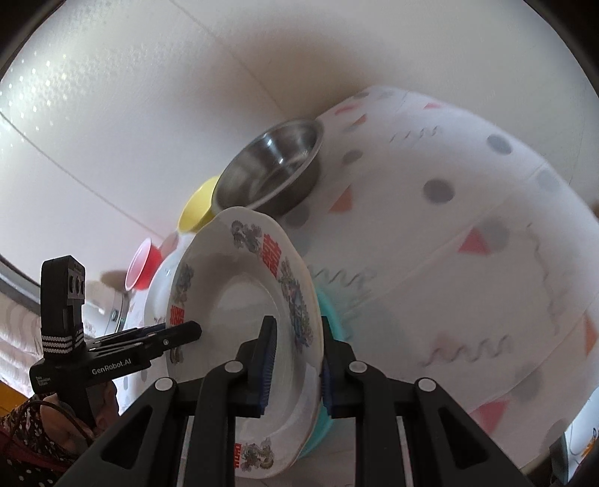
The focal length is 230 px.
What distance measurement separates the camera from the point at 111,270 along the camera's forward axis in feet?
1.76

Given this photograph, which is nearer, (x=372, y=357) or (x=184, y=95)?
(x=372, y=357)

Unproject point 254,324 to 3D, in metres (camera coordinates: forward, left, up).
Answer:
(0.148, 0.026, -0.042)

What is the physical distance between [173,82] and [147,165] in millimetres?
186

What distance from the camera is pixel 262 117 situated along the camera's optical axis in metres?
0.40

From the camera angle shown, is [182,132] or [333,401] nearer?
[333,401]

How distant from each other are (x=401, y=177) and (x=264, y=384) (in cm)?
23.1

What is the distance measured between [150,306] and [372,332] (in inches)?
15.07

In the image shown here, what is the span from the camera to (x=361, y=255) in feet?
0.69

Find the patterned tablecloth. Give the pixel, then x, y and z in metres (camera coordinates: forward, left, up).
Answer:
(468, 225), at (0.159, -0.153, 0.030)

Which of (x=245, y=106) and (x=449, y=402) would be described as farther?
(x=245, y=106)

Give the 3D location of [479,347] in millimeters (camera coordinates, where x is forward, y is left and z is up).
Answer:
(120, -135, -63)

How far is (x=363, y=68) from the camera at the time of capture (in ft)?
1.09

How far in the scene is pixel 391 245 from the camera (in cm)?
19.7

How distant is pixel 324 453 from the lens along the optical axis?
141mm

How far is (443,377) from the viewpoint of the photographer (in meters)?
0.13

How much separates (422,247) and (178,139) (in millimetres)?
458

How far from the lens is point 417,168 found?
0.21 metres
